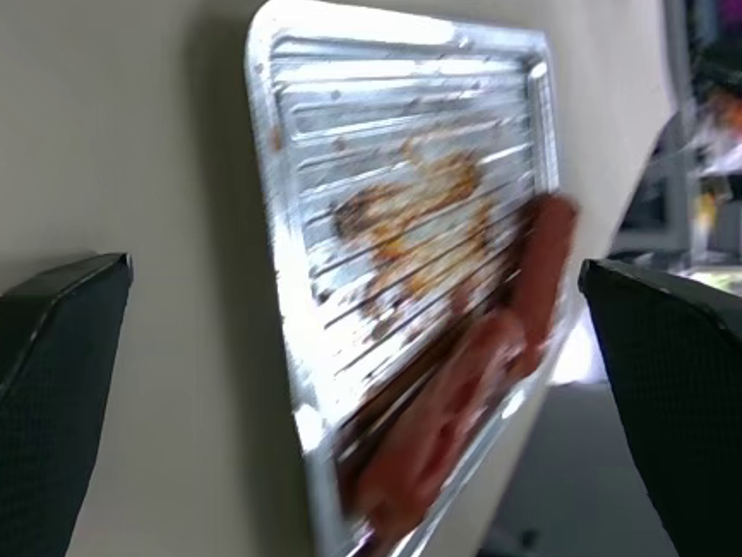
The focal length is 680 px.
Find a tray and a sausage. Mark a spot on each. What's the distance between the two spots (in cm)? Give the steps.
Tray: pixel (403, 129), depth ≈ 18.5 cm
Sausage: pixel (552, 215), depth ≈ 26.5 cm
Offset across the image ≈ 7.5 cm
Depth offset = 26.5 − 18.5 = 8.0 cm
Straight-line distance = √(offset across the image² + depth offset²) = √(7.5² + 8.0²) = 11.0 cm
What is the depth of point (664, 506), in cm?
7.5
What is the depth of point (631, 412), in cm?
8.4
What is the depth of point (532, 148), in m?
0.274
